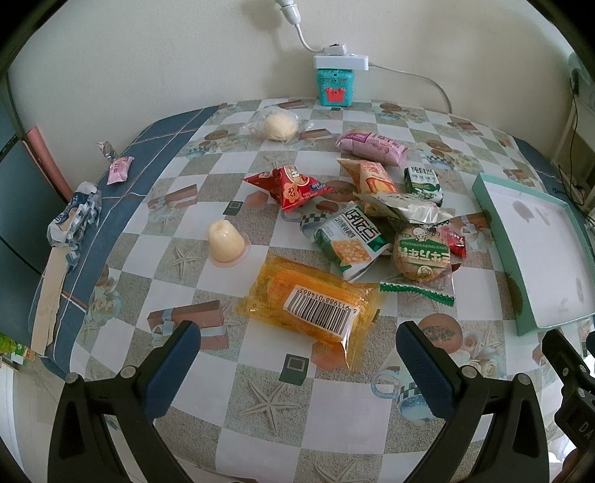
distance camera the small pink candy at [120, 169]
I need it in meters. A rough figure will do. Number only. 0.37
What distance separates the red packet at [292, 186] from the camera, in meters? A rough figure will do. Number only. 0.24
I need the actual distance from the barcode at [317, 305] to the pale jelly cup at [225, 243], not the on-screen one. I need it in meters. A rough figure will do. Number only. 0.11
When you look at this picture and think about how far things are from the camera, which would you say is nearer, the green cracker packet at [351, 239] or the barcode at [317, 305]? barcode
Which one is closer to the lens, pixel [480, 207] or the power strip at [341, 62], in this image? pixel [480, 207]
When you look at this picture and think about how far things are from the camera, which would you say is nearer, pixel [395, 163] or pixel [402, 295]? pixel [402, 295]
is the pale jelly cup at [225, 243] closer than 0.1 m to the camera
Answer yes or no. No.
